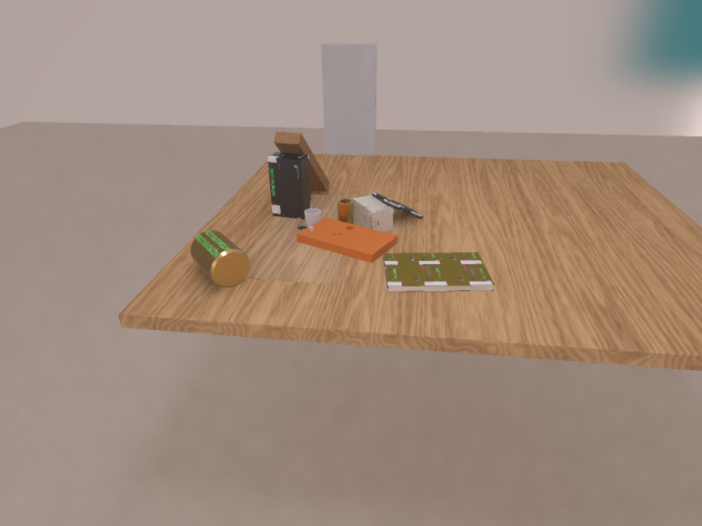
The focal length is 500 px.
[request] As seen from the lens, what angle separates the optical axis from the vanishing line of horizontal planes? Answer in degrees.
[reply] 28°
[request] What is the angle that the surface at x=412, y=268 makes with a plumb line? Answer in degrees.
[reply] 90°
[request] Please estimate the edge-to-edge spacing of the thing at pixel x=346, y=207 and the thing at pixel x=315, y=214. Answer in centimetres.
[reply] 3.8 cm
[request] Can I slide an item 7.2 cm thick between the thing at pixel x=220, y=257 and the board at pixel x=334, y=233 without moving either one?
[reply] yes
